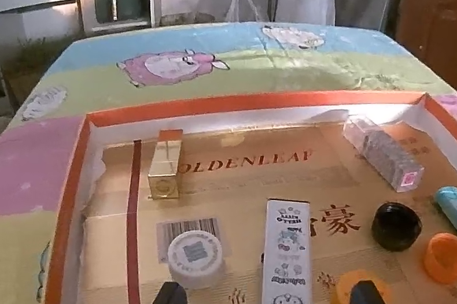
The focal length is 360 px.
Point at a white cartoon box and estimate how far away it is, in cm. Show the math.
Position in the image: (287, 262)
Edges: (262, 266), (311, 266)
Size in pixels = 311 - 262 = 49 px
Actual size ≈ 2.5 cm
Depth = focal length · actual size / size in pixels = 360 · 2.5 / 49 = 18.4 cm
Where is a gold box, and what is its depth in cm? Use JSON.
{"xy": [165, 169], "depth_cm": 21.1}
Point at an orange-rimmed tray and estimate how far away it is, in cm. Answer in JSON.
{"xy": [66, 210], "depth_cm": 17.7}
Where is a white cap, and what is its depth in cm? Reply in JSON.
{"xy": [196, 258], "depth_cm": 17.4}
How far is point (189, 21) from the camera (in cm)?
170.1
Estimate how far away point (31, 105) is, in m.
0.314
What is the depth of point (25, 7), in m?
1.207
